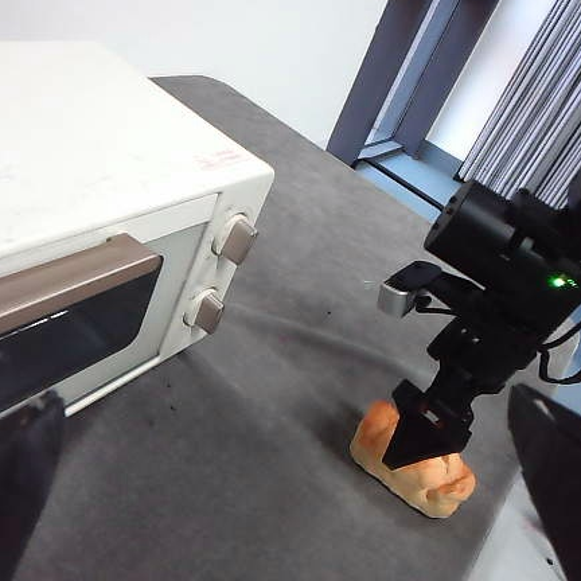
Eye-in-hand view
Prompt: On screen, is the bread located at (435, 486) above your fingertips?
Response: No.

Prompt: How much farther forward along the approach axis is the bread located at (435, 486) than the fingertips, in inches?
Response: ~11.7 in.

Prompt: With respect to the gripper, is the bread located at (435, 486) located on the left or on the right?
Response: Right.

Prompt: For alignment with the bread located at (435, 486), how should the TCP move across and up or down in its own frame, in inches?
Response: 4.6 in right / 10.9 in down.

